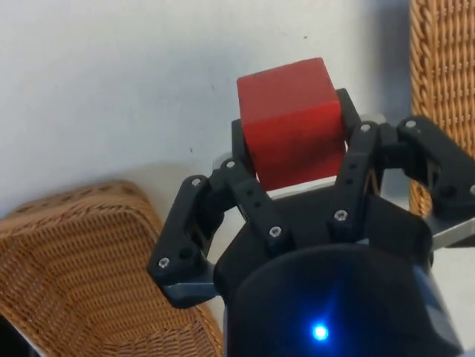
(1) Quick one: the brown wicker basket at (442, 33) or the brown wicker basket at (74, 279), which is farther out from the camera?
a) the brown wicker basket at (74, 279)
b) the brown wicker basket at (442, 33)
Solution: a) the brown wicker basket at (74, 279)
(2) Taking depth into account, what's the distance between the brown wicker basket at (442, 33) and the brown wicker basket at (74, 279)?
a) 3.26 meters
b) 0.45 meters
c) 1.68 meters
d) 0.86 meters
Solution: b) 0.45 meters
